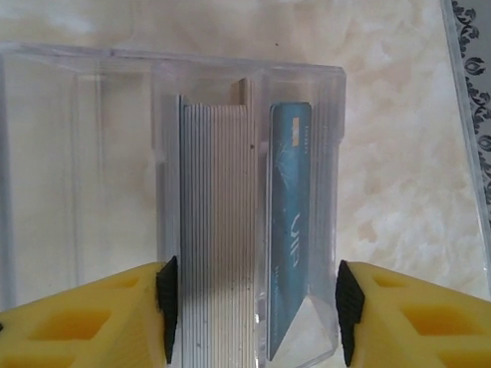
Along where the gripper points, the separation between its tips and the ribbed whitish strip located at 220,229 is 12 mm.
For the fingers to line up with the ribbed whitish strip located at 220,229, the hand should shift 10 mm to the left.
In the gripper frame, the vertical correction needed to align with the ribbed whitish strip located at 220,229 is 6 mm up.
